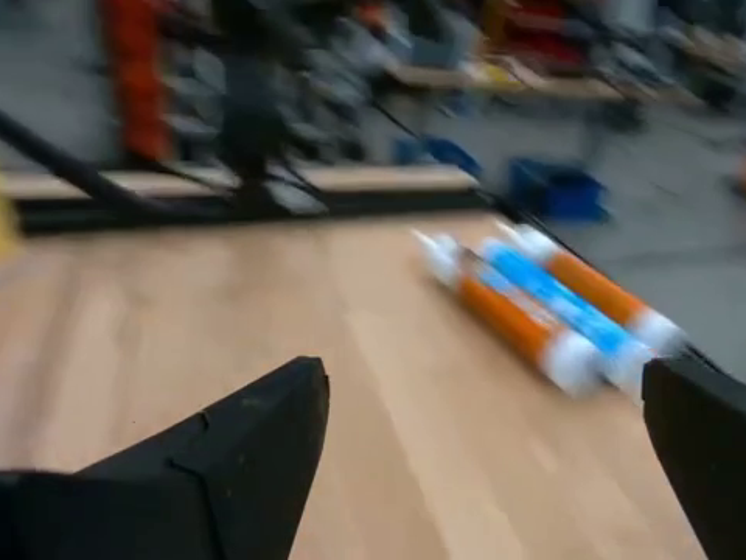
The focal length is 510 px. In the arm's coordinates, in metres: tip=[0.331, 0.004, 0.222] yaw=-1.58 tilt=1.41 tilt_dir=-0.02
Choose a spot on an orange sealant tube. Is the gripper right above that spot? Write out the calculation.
Orange sealant tube: at (645, 324)
Going straight down, the gripper lands: below the picture
Gap right in the picture ≈ 0.207 m
Gap up in the picture ≈ 0.317 m
Picture right, in the arm's axes = (cos(yaw), sin(yaw)) = (cos(-1.58), sin(-1.58)) = (-0.009, -1.000)
Picture up, in the arm's axes = (-sin(yaw), cos(yaw)) = (1.000, -0.009)
Move = gap right * picture right + gap up * picture up = 0.207 * (-0.009, -1.000) + 0.317 * (1.000, -0.009) = (0.315, -0.210) m
New position = tip + move = (0.331, 0.004) + (0.315, -0.210) = (0.646, -0.206) m
Distance to move = sqrt(0.315^2 + (-0.210)^2) = 0.379 m
Lined up (within 0.02 m)? 0.379 >= 0.02, so no
